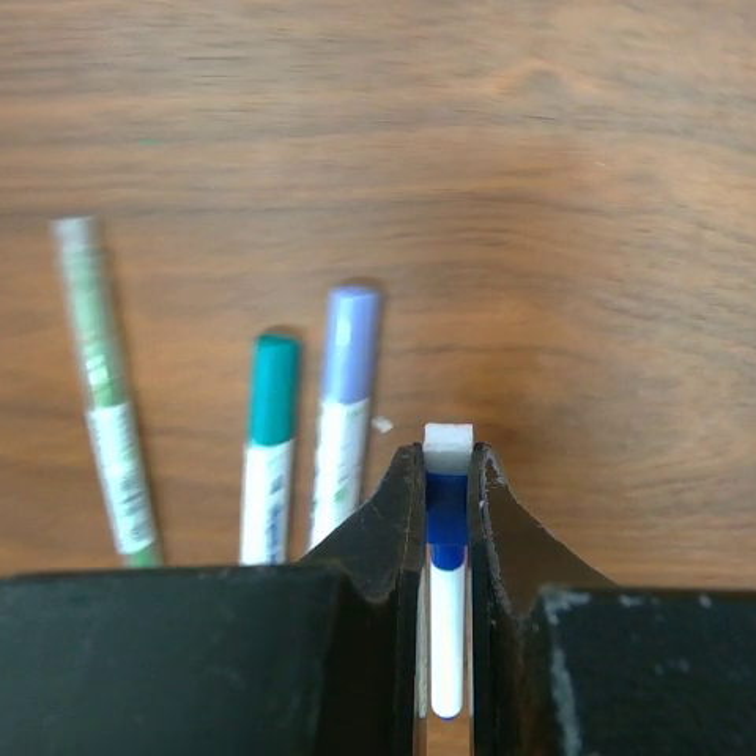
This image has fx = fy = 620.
The distance from the gripper fingertips to the purple-capped pen at 355,306 is what?

approximately 4.8 cm

What's the distance from the claw tips to the green pen at 111,416?

approximately 10.5 cm

